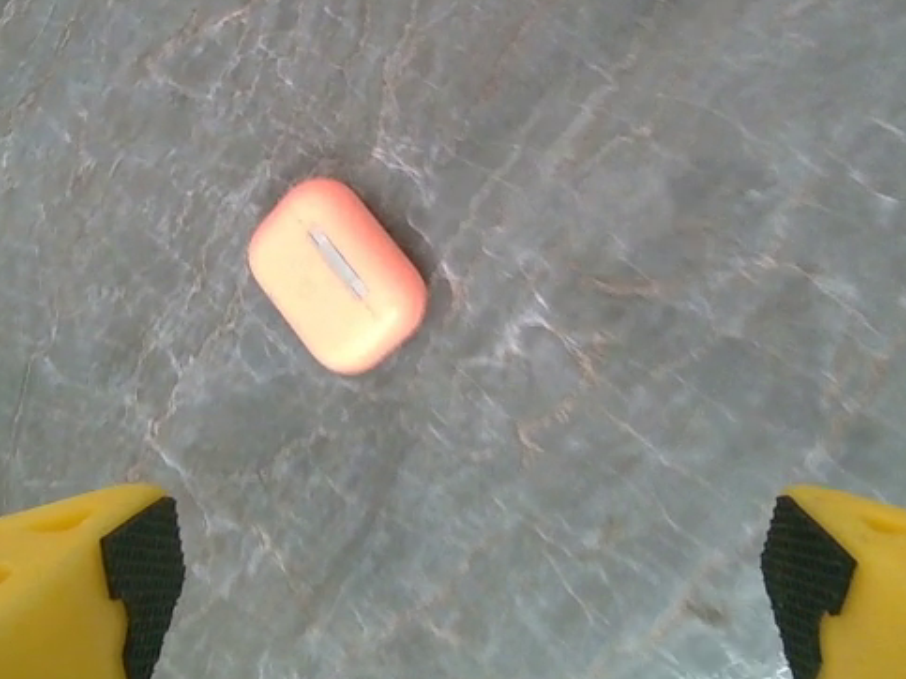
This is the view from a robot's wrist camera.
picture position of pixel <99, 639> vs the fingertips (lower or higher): lower
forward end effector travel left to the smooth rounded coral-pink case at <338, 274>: 13.1cm
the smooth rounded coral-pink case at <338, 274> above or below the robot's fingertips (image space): above
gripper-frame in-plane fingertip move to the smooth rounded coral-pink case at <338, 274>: left by 4.1cm, down by 3.5cm
